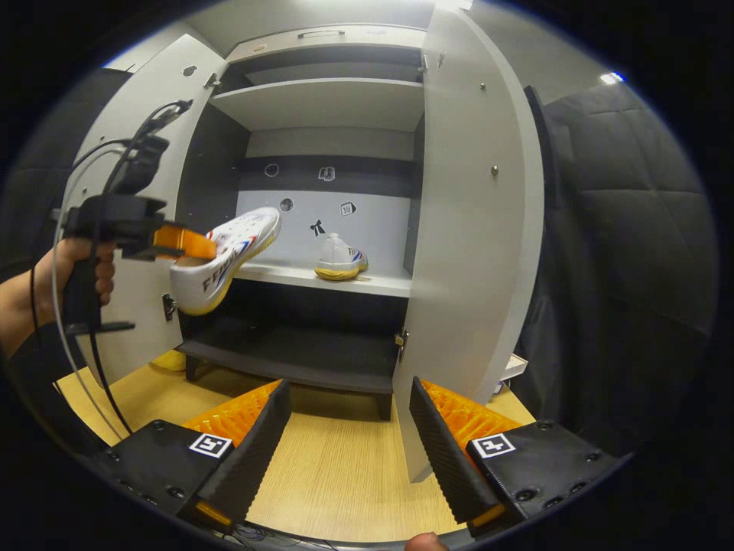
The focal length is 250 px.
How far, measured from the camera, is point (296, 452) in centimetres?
29.7

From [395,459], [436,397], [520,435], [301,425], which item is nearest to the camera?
[520,435]

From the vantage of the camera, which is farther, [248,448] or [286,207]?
[286,207]

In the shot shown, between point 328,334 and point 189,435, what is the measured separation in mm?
530

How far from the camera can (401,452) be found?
0.324 metres

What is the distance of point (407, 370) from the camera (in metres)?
0.311

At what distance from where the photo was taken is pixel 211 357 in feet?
1.235

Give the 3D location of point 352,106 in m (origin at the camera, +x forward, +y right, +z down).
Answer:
(0.446, -0.025, -0.453)

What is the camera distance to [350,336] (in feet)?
1.897

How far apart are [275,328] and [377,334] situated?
259 mm

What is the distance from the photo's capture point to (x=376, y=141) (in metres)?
0.581

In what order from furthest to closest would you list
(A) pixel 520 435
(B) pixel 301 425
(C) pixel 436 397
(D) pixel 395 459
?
(B) pixel 301 425
(D) pixel 395 459
(C) pixel 436 397
(A) pixel 520 435

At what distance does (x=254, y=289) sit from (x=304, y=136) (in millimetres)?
519

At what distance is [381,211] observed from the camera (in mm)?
625

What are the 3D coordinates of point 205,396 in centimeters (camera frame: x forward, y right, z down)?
(37.5, -34.3, 29.4)

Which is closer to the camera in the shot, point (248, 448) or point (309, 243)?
point (248, 448)

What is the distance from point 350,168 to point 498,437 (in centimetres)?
67.1

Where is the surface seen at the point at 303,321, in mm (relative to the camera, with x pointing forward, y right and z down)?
(632, -172, 142)

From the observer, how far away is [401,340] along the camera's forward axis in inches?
14.51

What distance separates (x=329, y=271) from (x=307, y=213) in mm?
328

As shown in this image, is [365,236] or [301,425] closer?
[301,425]

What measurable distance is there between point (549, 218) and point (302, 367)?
1.069 meters

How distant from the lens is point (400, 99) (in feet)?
1.304
